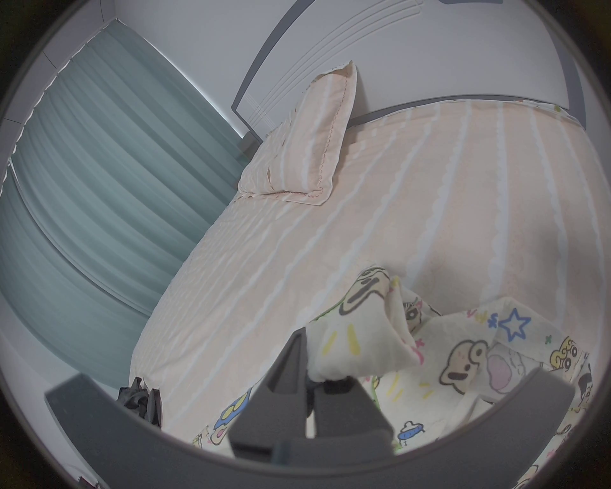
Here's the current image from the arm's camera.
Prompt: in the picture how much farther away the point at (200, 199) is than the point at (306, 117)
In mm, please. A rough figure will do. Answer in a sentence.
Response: The range offset of the point at (200, 199) beyond the point at (306, 117) is 806 mm.

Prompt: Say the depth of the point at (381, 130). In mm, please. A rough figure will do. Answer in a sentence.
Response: The image puts the point at (381, 130) at a depth of 358 mm.

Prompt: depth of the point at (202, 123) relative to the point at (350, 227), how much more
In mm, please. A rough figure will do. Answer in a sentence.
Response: Seen from the camera, the point at (202, 123) lies further off than the point at (350, 227) by about 765 mm.

